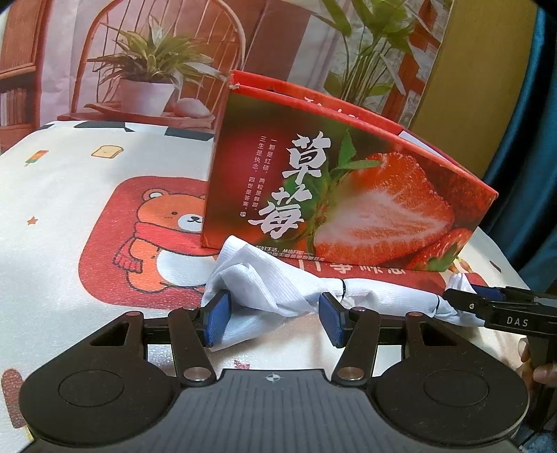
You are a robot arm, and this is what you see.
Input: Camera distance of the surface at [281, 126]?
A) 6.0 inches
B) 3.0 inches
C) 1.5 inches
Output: A) 6.0 inches
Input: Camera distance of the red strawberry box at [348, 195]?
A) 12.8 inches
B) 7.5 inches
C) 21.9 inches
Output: B) 7.5 inches
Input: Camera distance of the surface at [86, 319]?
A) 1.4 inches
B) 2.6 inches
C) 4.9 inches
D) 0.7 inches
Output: C) 4.9 inches
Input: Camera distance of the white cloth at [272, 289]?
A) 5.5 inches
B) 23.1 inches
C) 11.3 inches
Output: A) 5.5 inches
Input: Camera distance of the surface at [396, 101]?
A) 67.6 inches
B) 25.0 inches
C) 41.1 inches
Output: B) 25.0 inches
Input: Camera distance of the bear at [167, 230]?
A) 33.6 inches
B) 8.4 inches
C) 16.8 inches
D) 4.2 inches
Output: B) 8.4 inches
